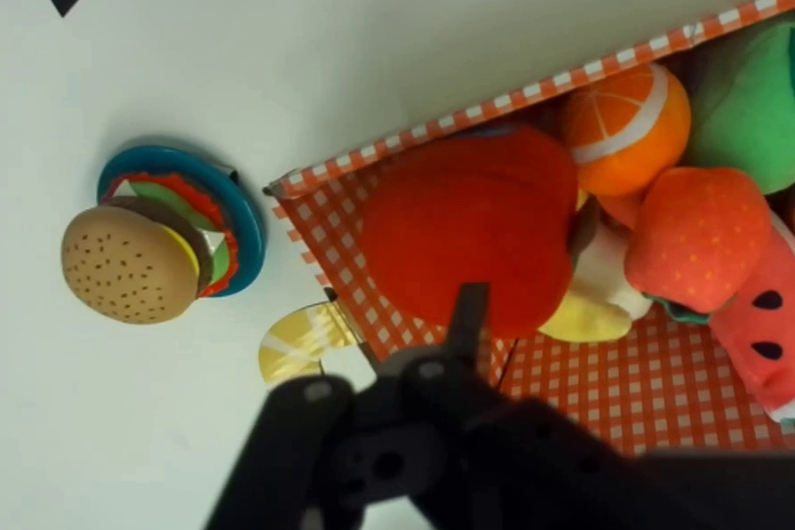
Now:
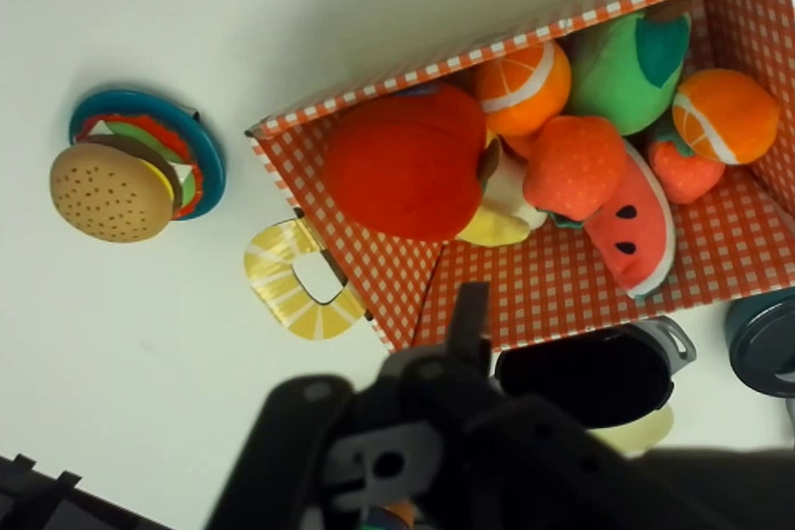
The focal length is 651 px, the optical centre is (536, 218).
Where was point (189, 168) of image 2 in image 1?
[222, 236]
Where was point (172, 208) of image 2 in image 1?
[197, 284]
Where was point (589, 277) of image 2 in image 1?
[710, 386]
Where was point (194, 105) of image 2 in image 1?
[232, 163]
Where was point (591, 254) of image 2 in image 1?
[711, 354]
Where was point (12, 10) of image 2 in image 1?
[42, 56]
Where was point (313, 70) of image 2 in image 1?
[367, 120]
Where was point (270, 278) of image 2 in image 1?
hidden
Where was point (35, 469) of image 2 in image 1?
out of view
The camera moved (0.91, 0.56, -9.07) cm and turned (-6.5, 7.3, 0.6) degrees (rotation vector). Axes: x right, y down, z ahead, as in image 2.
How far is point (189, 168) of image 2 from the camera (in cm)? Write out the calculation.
In image 1: (222, 236)
Lens distortion: small
Without the rotation = (222, 236) rotated by (6.5, -7.3, -0.6) degrees = (111, 164)
Disparity in x = 111 - 189 = -78 px
Pixels from centre = 111 - 536 = -425 px
Depth = (focal length × move right - pixels from centre × move ahead) / disparity = (651 × 0.91 - (-425) × (-9.07)) / (-78) = (592.41 - 3854.75) / (-78) = -3262.34 / (-78) = 41.8 cm
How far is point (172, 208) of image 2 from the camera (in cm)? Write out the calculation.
In image 1: (197, 284)
Lens distortion: small
Without the rotation = (197, 284) rotated by (6.5, -7.3, -0.6) degrees = (86, 216)
Disparity in x = 86 - 172 = -86 px
Pixels from centre = 86 - 536 = -450 px
Depth = (focal length × move right - pixels from centre × move ahead) / disparity = (651 × 0.91 - (-450) × (-9.07)) / (-86) = (592.41 - 4081.5) / (-86) = -3489.09 / (-86) = 40.6 cm
